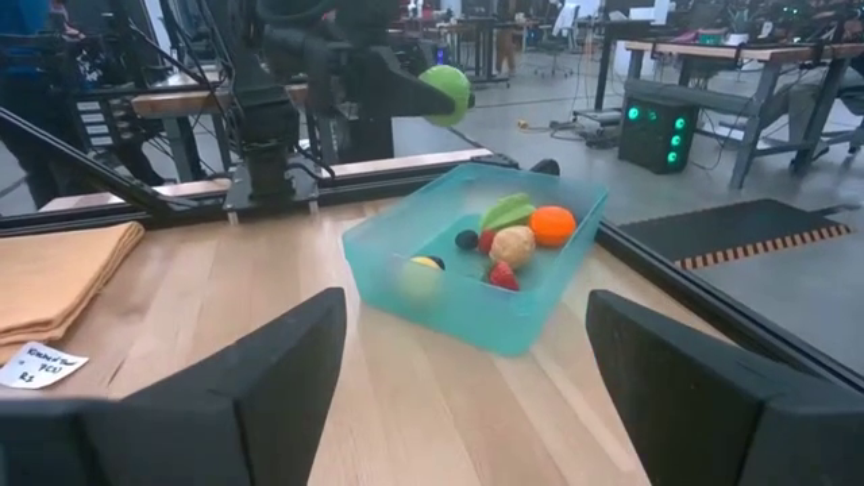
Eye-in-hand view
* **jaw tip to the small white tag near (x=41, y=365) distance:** 0.407 metres
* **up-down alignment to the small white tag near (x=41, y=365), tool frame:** 0.160 metres down
